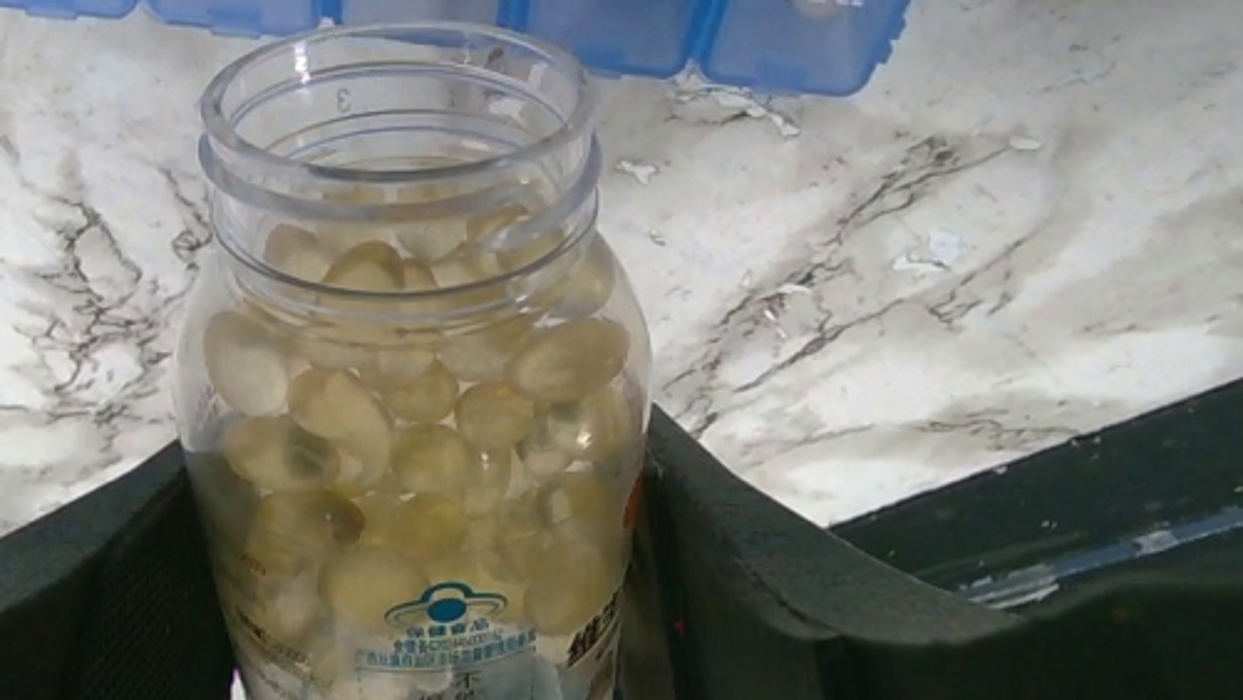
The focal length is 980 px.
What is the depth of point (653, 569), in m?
0.110
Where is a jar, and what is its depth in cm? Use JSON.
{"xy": [415, 346], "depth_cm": 9.1}
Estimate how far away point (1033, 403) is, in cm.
24.3
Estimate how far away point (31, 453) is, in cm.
29.0
